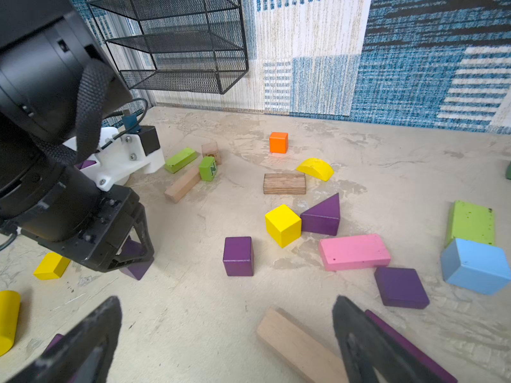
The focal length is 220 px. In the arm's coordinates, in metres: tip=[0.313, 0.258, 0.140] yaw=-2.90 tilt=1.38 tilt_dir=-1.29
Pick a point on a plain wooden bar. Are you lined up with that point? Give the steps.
Plain wooden bar: pixel (292, 345)
Where the gripper would land if lowered straight down: below the image
Error right in the image ≈ 0.032 m
Error up in the image ≈ 0.023 m
Image right, in the arm's axes = (cos(yaw), sin(yaw)) = (cos(-2.90), sin(-2.90)) = (-0.971, -0.239)
Image up, in the arm's axes = (-sin(yaw), cos(yaw)) = (0.239, -0.971)
Move = error right · image right + error up · image up = 0.032 · (-0.971, -0.239) + 0.023 · (0.239, -0.971) = (-0.026, -0.030) m
Target = tip + move = (0.313, 0.258) + (-0.026, -0.030) = (0.287, 0.228) m
Length of the move = √((-0.026)² + (-0.030)²) = 0.040 m
Lined up (within 0.02 m)? 0.040 ≥ 0.02, so no
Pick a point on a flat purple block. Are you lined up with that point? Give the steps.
Flat purple block: pixel (400, 287)
Where the gripper would land if lowered straight down: below the image
Error right in the image ≈ 0.135 m
Error up in the image ≈ 0.059 m
Image right, in the arm's axes = (cos(yaw), sin(yaw)) = (cos(-2.90), sin(-2.90)) = (-0.971, -0.239)
Image up, in the arm's axes = (-sin(yaw), cos(yaw)) = (0.239, -0.971)
Move = error right · image right + error up · image up = 0.135 · (-0.971, -0.239) + 0.059 · (0.239, -0.971) = (-0.117, -0.090) m
Target = tip + move = (0.313, 0.258) + (-0.117, -0.090) = (0.196, 0.168) m
Length of the move = √((-0.117)² + (-0.090)²) = 0.148 m
Lined up (within 0.02 m)? 0.148 ≥ 0.02, so no
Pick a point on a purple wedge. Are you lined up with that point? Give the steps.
Purple wedge: pixel (323, 218)
Where the gripper would land if lowered straight down: below the image
Error right in the image ≈ 0.090 m
Error up in the image ≈ 0.131 m
Image right, in the arm's axes = (cos(yaw), sin(yaw)) = (cos(-2.90), sin(-2.90)) = (-0.971, -0.239)
Image up, in the arm's axes = (-sin(yaw), cos(yaw)) = (0.239, -0.971)
Move = error right · image right + error up · image up = 0.090 · (-0.971, -0.239) + 0.131 · (0.239, -0.971) = (-0.056, -0.149) m
Target = tip + move = (0.313, 0.258) + (-0.056, -0.149) = (0.257, 0.109) m
Length of the move = √((-0.056)² + (-0.149)²) = 0.159 m
Lined up (within 0.02 m)? 0.159 ≥ 0.02, so no
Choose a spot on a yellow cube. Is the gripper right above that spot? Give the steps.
Yellow cube: pixel (282, 226)
Where the gripper would land if lowered straight down: below the image
Error right in the image ≈ 0.044 m
Error up in the image ≈ 0.125 m
Image right, in the arm's axes = (cos(yaw), sin(yaw)) = (cos(-2.90), sin(-2.90)) = (-0.971, -0.239)
Image up, in the arm's axes = (-sin(yaw), cos(yaw)) = (0.239, -0.971)
Move = error right · image right + error up · image up = 0.044 · (-0.971, -0.239) + 0.125 · (0.239, -0.971) = (-0.013, -0.132) m
Target = tip + move = (0.313, 0.258) + (-0.013, -0.132) = (0.300, 0.126) m
Length of the move = √((-0.013)² + (-0.132)²) = 0.133 m
Lined up (within 0.02 m)? 0.133 ≥ 0.02, so no
